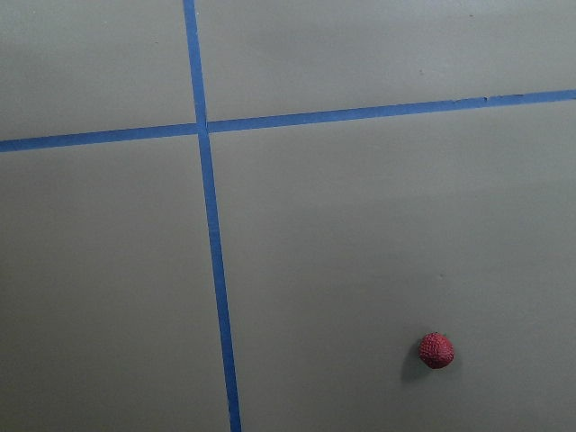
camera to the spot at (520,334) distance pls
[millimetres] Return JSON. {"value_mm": 399}
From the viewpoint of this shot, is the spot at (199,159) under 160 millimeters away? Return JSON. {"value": false}
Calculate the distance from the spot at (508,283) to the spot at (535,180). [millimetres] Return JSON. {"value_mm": 101}
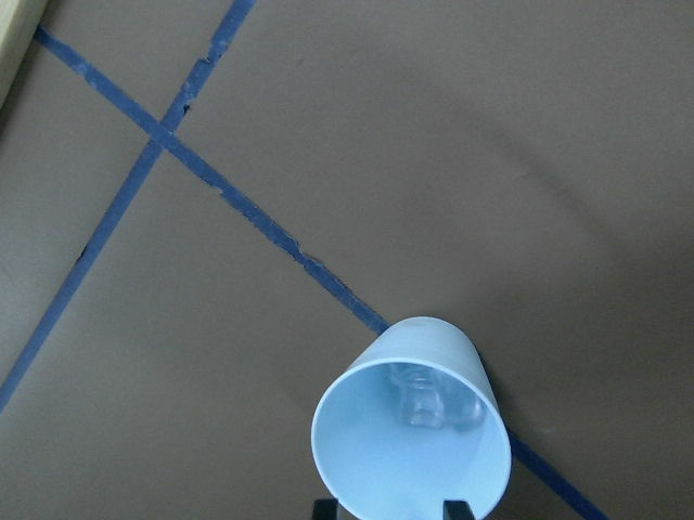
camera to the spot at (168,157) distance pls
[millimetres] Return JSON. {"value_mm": 283}
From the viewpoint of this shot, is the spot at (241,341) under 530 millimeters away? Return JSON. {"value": true}
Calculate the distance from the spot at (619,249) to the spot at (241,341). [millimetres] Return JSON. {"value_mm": 207}
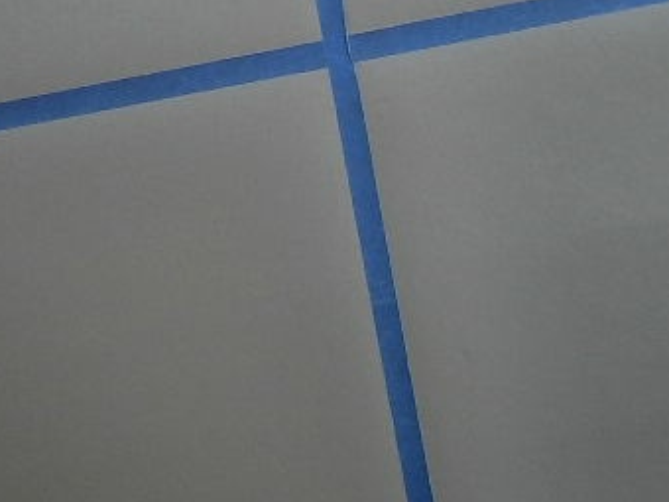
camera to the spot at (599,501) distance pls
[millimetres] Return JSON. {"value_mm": 347}
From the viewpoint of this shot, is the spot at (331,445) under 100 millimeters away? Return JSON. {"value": false}
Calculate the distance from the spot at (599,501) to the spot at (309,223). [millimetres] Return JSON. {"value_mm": 151}
